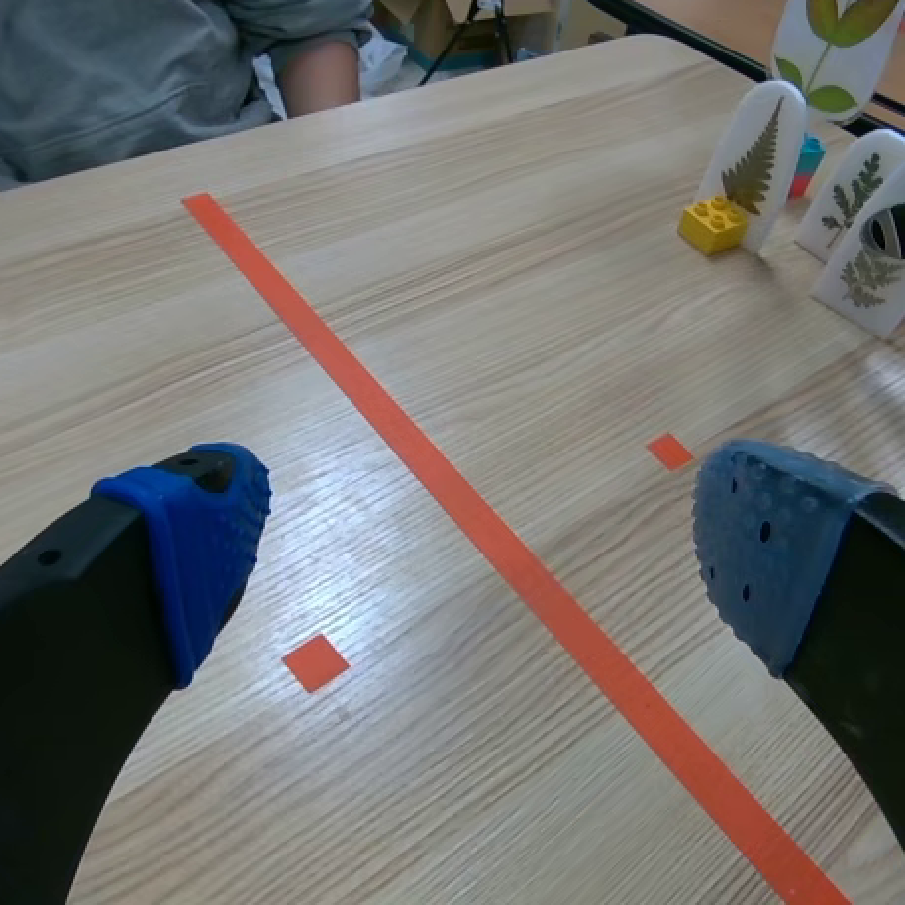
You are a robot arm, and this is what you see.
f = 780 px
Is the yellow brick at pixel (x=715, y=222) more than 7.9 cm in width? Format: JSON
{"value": false}

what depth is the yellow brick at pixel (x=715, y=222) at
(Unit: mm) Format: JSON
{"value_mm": 526}

